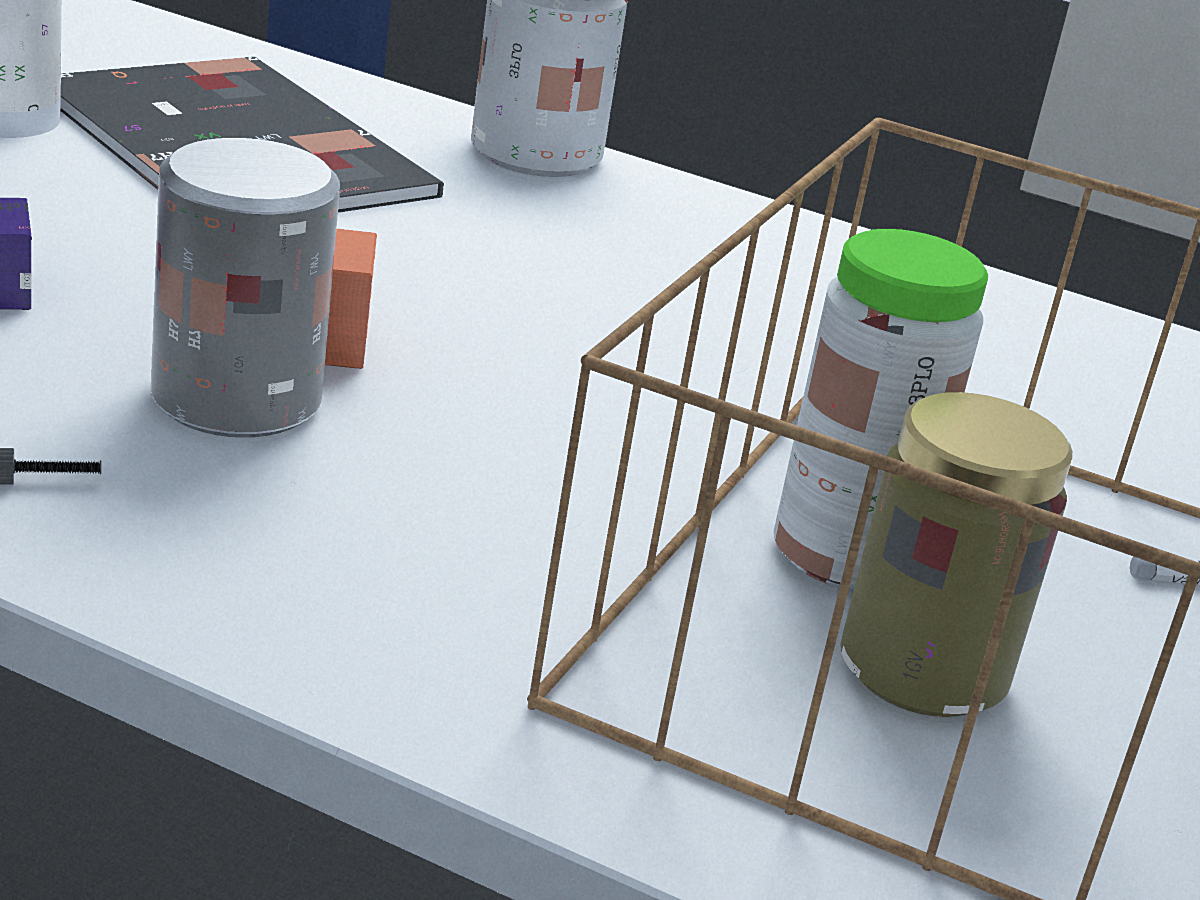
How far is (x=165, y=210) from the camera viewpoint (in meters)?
0.792

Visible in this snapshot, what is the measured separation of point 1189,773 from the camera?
718mm

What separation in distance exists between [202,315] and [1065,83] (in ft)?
10.504

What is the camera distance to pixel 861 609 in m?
0.724

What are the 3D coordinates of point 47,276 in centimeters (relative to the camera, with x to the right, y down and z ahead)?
(-26.6, -8.4, 93.8)

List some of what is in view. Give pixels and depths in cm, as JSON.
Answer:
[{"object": "book", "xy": [236, 107], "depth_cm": 114.7}]

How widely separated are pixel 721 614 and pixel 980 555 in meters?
0.121

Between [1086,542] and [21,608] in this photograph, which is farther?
[1086,542]

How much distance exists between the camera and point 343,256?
2.920ft

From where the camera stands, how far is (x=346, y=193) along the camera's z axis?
1.057 m

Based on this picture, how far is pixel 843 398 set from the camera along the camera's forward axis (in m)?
0.755

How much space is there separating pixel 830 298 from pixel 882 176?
314.7cm

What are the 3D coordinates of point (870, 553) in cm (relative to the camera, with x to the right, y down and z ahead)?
(10.0, 3.8, 71.7)

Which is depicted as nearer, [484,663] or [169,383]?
[484,663]

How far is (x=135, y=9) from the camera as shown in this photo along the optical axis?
130.8 centimetres

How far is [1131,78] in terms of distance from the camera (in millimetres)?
3691

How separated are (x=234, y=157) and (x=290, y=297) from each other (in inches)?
2.56

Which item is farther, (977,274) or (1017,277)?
(1017,277)
